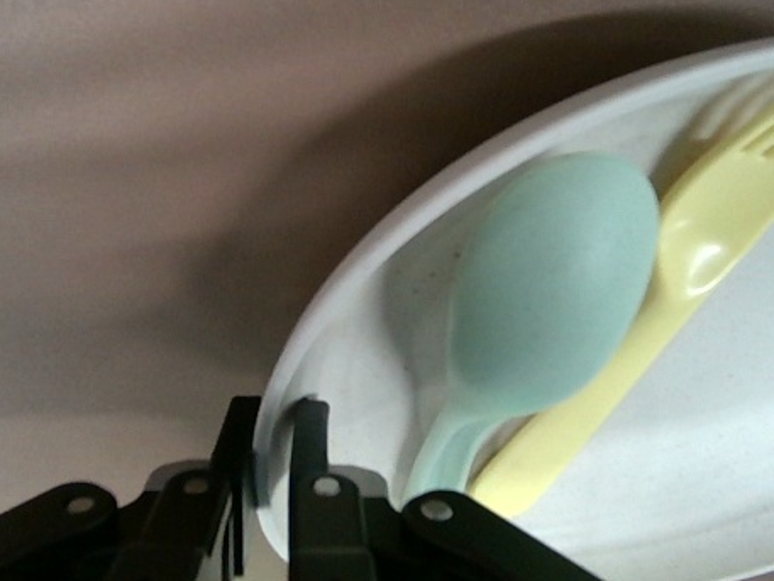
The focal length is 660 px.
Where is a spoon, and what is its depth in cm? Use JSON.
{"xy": [556, 265], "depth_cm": 12.0}
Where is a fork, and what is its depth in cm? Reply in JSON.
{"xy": [722, 205], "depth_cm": 12.6}
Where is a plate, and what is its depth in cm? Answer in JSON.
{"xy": [717, 478], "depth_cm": 19.8}
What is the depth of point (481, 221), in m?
0.124
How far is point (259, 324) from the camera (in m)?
0.153
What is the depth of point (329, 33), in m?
0.110
